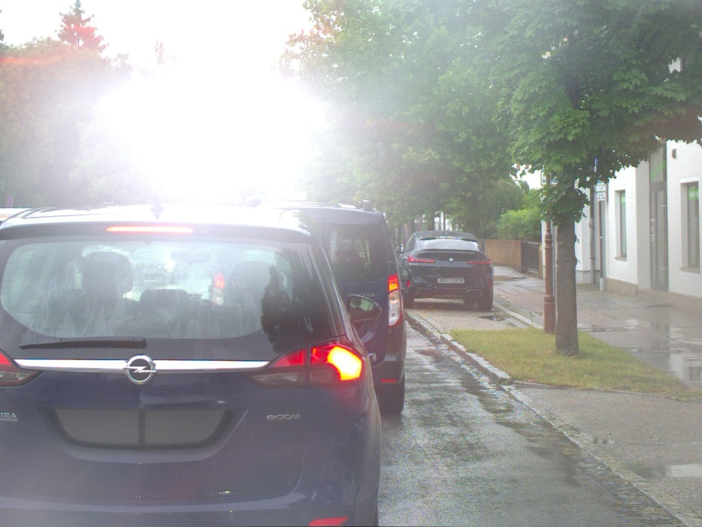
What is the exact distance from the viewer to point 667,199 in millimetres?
33145

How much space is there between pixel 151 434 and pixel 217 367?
352mm

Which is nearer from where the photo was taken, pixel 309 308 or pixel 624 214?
pixel 309 308

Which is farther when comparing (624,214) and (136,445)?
(624,214)

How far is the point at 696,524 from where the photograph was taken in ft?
26.7

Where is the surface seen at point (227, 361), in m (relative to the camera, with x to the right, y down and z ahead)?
(-0.44, 0.35, 5.35)

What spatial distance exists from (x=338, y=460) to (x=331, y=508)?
0.18 meters

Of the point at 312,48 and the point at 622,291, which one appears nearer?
the point at 622,291

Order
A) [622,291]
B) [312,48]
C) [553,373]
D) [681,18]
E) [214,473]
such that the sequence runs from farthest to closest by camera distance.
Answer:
[312,48]
[622,291]
[681,18]
[553,373]
[214,473]

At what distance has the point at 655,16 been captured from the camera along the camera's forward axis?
18.2m

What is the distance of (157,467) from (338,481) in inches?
25.4

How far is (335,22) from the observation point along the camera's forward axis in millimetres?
47197

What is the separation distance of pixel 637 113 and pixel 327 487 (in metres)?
11.6

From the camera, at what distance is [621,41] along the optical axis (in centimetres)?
1851

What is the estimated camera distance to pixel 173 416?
212 inches

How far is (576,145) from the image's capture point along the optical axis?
16.5 m

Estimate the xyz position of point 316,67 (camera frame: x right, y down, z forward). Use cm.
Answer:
(-94, -537, 4146)

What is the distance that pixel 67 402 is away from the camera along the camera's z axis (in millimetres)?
5333

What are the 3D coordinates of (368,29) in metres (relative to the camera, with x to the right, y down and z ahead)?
(0.53, -6.89, 44.62)

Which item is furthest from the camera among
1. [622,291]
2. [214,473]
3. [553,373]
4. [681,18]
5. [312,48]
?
[312,48]

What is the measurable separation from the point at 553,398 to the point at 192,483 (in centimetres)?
918

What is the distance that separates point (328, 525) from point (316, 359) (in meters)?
0.59

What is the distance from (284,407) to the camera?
5.45 metres
